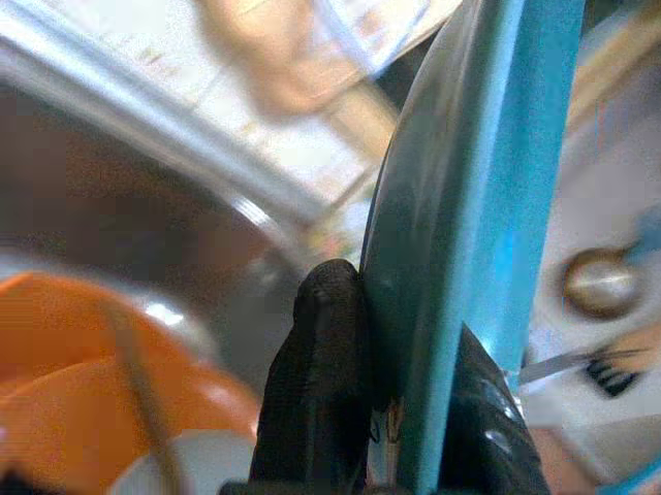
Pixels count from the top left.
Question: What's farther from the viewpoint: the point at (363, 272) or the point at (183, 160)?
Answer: The point at (183, 160) is the farther one.

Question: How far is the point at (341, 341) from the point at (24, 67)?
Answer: Best guess: 33.8 centimeters.

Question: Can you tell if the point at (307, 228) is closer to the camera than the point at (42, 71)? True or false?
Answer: false

